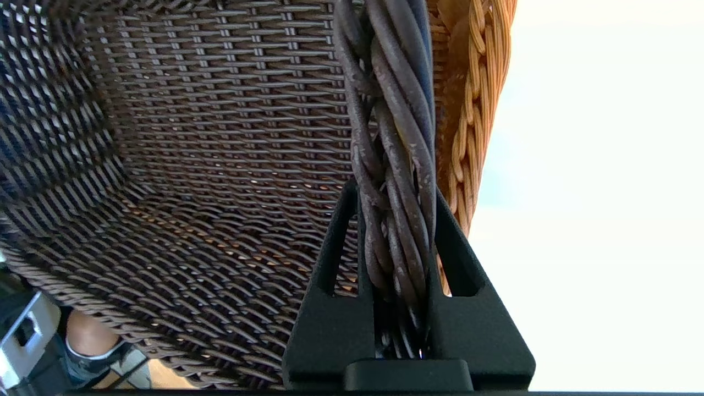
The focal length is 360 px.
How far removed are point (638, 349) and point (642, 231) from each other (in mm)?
108

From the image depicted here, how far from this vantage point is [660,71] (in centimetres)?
21.9

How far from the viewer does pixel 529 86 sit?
251mm

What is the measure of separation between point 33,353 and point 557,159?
0.633m

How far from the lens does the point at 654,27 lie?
213 millimetres

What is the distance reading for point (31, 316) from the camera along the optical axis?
0.425 meters

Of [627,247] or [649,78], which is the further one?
[627,247]

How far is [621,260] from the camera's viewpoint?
0.882ft

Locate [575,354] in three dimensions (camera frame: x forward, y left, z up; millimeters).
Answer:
(313, -198, -137)

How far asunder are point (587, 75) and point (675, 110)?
0.055 meters

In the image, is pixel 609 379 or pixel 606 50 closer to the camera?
pixel 606 50

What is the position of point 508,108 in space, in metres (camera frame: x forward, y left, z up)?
(0.262, -0.116, 0.068)

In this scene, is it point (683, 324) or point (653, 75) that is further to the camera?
point (683, 324)

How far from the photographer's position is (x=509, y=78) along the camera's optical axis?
25.5 centimetres

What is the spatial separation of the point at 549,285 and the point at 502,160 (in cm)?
11.7

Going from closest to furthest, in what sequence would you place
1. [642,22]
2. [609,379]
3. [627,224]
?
[642,22], [627,224], [609,379]

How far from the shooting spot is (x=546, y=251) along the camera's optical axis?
0.947 ft

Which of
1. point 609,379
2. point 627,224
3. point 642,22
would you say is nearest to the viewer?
point 642,22

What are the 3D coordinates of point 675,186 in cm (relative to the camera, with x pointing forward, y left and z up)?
(23.7, -21.7, 0.9)

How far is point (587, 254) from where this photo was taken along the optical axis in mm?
277

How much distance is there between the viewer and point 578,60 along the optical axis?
234 millimetres

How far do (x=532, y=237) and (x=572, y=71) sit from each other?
128 mm

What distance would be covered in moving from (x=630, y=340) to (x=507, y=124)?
0.206 m
